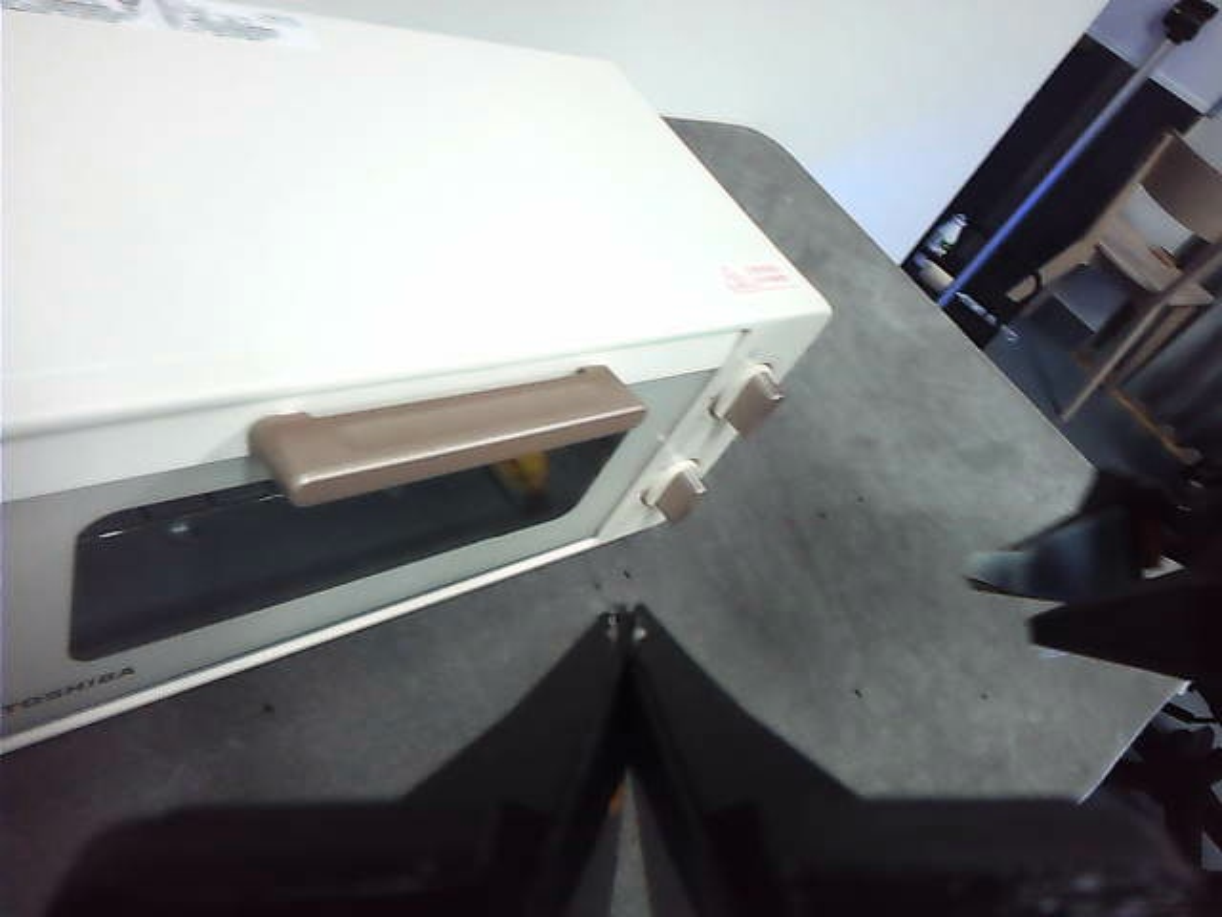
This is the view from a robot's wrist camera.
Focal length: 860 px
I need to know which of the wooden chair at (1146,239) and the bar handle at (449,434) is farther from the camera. The wooden chair
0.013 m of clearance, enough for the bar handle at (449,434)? No
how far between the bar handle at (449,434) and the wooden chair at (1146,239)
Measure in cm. 301.5 cm
